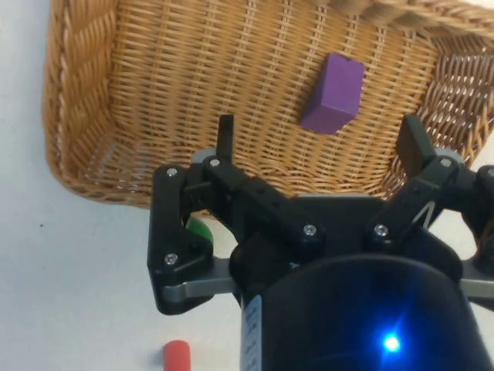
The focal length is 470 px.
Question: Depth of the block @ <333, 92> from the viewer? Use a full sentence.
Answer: The block @ <333, 92> is at a depth of 33.5 cm.

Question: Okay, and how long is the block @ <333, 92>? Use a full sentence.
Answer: The longest visible dimension of the block @ <333, 92> is 6.0 cm.

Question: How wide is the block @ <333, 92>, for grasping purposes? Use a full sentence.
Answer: Side to side, the width of the block @ <333, 92> is about 3.6 cm.

